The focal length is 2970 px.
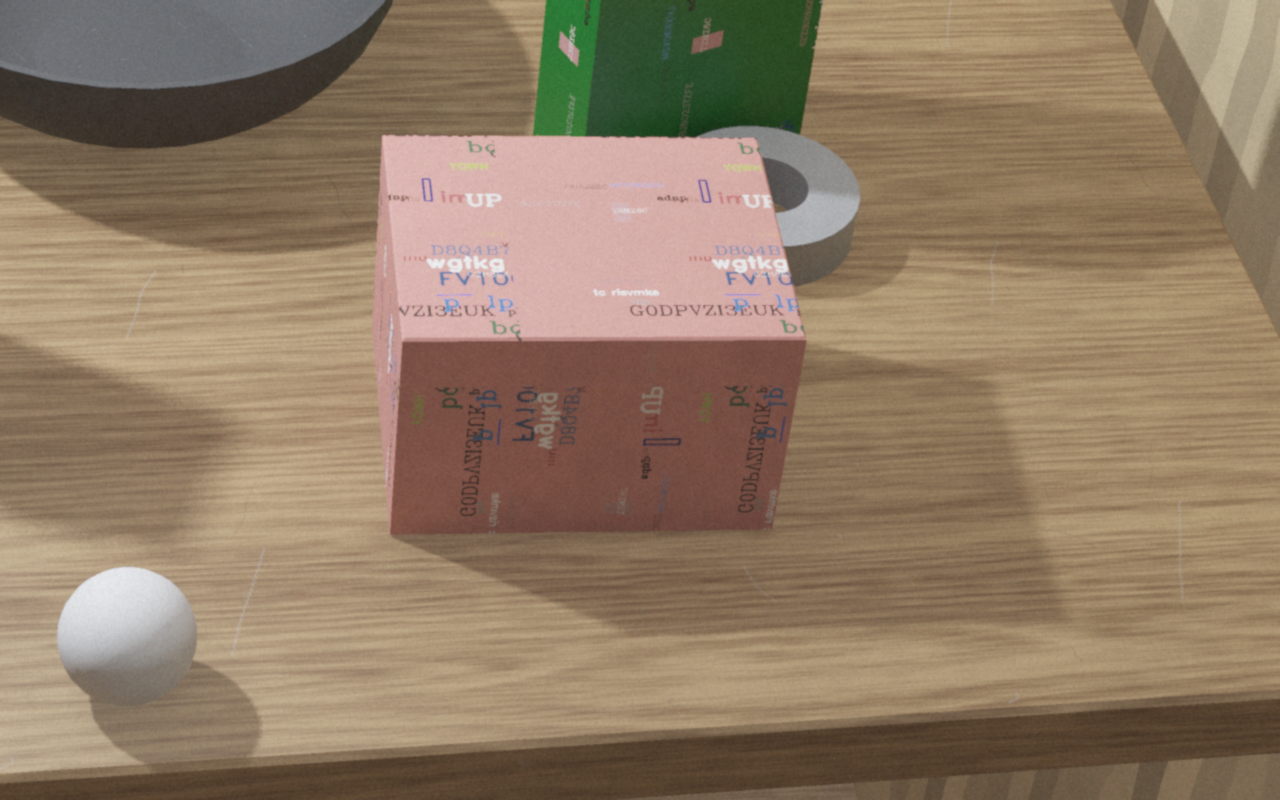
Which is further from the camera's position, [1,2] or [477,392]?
[1,2]

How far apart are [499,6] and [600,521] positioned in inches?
11.37

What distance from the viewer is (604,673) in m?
0.892

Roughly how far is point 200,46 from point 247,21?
0.023 metres

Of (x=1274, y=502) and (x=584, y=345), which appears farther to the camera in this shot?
(x=1274, y=502)

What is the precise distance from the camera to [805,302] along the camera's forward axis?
1032 mm

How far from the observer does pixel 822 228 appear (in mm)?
1033

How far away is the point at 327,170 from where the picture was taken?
3.476ft

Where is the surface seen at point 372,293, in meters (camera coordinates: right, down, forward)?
(-0.091, -0.036, 1.012)

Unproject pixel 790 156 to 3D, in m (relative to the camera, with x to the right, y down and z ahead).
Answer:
(0.054, -0.087, 1.062)

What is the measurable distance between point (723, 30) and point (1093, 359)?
17.3 centimetres

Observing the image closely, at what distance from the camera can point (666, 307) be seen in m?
0.895

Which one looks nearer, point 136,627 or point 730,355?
point 136,627

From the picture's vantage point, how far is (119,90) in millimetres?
987

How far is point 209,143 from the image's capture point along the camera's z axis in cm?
106.4

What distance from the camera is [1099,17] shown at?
1183 millimetres

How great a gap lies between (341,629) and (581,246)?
5.42 inches
